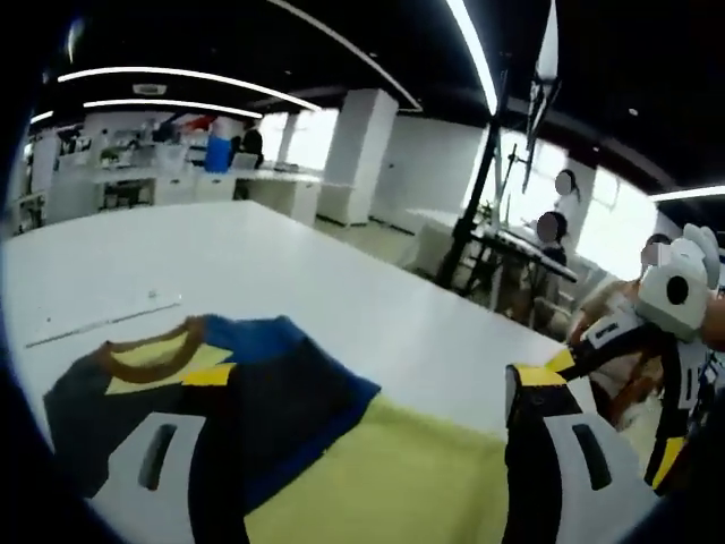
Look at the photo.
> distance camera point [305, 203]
Close to 2.795 m.
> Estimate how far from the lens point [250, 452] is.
It's 0.115 m away.
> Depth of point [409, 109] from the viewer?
4.222 m, roughly.
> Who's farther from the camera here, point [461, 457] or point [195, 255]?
That would be point [195, 255].
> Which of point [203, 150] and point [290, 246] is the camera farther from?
Probably point [203, 150].
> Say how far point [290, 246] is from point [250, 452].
Best guess: 0.448 m.
